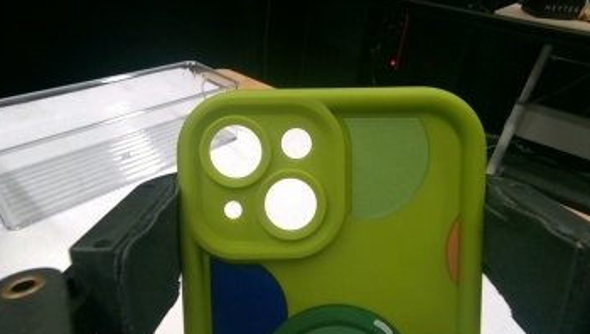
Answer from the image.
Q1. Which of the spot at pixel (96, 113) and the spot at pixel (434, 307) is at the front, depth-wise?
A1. The spot at pixel (434, 307) is closer to the camera.

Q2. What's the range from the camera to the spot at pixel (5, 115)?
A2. It's roughly 14 inches from the lens.

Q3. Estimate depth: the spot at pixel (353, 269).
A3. 3 inches.

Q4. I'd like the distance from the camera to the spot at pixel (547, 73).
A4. It's roughly 55 inches from the lens.

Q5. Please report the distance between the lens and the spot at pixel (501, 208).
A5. Roughly 3 inches.

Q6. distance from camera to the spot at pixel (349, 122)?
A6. Looks like 3 inches.

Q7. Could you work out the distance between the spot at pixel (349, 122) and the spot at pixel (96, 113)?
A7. They're about 17 inches apart.

